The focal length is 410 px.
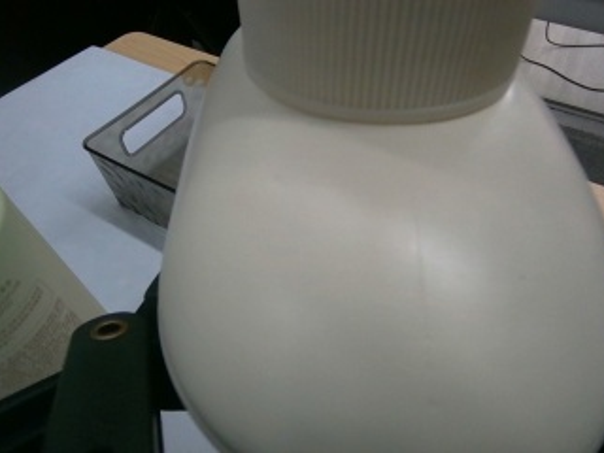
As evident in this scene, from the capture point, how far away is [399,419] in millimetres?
56

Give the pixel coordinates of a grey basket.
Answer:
(142, 142)

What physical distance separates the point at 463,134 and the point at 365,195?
22 millimetres

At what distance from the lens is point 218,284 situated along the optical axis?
2.55 inches

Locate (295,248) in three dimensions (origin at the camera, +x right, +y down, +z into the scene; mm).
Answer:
(-1, 3, 62)

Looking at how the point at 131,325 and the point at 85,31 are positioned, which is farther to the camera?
the point at 85,31

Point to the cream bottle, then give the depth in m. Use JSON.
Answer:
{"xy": [380, 234], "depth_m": 0.062}

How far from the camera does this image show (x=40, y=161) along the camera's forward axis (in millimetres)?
447

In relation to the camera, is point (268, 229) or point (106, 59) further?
point (106, 59)

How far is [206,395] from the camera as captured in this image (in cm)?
6.4

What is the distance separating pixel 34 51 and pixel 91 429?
170.2 centimetres

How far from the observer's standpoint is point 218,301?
64mm

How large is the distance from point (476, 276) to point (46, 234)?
41.9 centimetres

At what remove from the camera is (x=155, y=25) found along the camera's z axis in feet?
4.874

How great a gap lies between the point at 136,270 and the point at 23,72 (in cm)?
140.0

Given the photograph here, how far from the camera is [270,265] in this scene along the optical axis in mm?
62

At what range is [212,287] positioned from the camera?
65mm

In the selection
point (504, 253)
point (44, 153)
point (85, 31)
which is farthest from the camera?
point (85, 31)

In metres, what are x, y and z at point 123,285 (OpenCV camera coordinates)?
(-0.151, 0.050, 0.349)
